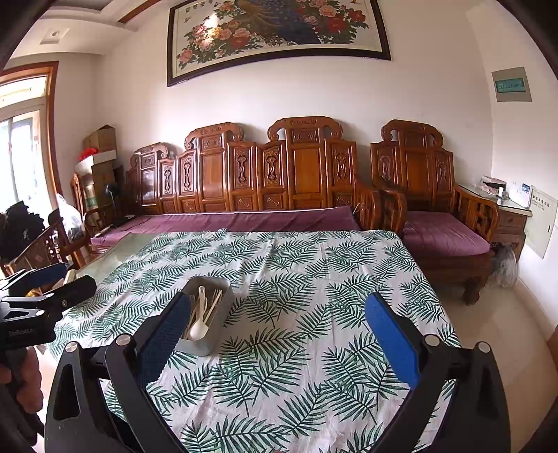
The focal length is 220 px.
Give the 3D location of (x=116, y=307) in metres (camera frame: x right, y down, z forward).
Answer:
(-0.488, 0.218, 0.487)

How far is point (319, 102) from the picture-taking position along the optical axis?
50.52 inches

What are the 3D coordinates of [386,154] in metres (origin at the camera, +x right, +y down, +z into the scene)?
(0.750, -0.562, 1.279)

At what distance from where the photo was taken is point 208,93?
54.02 inches

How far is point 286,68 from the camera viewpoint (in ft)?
3.97

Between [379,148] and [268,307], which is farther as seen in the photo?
[379,148]

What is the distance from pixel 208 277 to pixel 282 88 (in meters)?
1.40

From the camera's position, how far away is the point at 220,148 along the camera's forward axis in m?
1.49

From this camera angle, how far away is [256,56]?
117.8cm

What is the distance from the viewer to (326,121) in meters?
1.29

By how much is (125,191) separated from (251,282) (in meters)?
1.95

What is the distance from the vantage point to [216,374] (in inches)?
12.98

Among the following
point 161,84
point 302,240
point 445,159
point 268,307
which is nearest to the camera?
point 268,307

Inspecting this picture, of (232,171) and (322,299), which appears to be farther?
(232,171)

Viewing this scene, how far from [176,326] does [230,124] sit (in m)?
1.61

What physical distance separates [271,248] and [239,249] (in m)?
0.12

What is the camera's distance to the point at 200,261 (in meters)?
0.72

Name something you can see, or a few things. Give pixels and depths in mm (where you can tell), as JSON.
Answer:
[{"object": "grey metal tin", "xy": [218, 325], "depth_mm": 419}, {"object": "leaf-print tablecloth", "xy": [314, 278], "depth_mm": 587}, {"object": "white spoon", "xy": [199, 325], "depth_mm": 407}, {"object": "side table", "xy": [502, 206]}]
